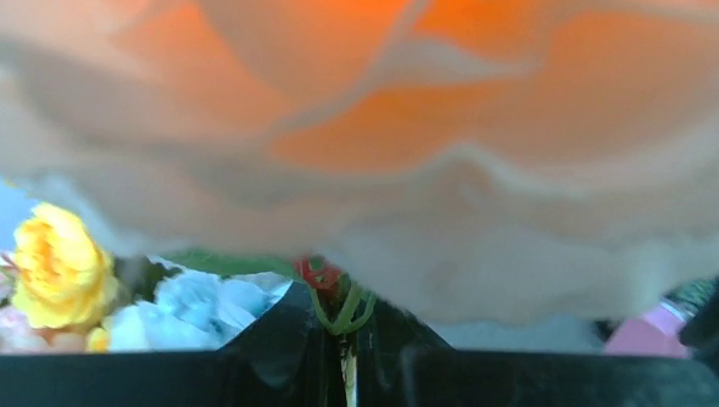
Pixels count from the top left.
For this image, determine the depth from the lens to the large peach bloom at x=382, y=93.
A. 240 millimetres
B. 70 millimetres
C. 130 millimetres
B
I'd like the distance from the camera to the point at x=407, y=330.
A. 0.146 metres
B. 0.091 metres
B
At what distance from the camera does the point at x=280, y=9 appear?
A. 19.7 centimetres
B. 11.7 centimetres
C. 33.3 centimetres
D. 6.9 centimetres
D
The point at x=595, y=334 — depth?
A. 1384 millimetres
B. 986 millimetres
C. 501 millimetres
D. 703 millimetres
D
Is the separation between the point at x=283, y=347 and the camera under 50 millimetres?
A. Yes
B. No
B
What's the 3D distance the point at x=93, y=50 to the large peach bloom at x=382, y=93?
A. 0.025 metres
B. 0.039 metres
B
